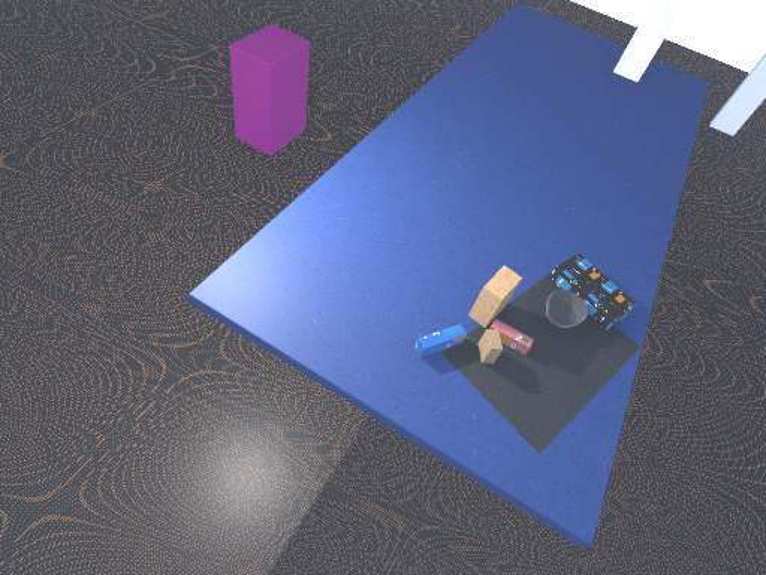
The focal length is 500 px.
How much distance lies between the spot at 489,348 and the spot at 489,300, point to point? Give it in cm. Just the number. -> 9.3
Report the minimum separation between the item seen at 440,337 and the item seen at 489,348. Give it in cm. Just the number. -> 3.1
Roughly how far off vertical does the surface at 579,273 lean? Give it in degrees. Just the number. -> 89
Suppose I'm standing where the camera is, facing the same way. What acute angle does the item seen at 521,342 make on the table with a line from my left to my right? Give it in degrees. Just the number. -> 29
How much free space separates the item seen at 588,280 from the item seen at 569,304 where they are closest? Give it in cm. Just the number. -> 1.3
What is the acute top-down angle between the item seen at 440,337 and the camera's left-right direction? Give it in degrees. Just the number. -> 26
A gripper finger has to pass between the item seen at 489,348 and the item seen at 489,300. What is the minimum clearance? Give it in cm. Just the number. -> 3.6
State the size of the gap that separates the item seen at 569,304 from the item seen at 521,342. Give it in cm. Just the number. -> 7.9
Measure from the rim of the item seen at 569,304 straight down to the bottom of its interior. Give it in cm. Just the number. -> 3.0
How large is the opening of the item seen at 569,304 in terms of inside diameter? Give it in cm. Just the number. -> 8.2
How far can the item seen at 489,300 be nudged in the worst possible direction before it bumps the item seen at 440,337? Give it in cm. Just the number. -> 5.2
